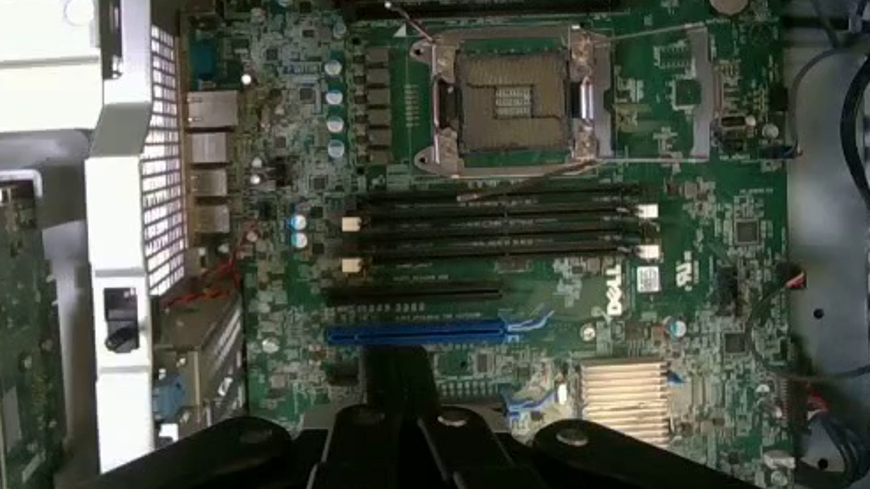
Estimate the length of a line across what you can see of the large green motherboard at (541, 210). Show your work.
True span ≈ 28.6 cm
Opposite edges: (231, 218), (785, 205)
Span in pixels = sqrt((785 - 231)^2 + (218 - 205)^2) = 554 px
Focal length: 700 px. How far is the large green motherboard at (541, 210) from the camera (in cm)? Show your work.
Depth = focal length * true span / span in pixels = 700 * 28.6 / 554 = 36.1 cm
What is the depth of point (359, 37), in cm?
35.4
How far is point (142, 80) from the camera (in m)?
0.22
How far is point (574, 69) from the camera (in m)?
0.35
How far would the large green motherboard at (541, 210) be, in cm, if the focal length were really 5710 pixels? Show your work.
Depth = focal length * true span / span in pixels = 5710 * 28.6 / 554 = 294.8 cm
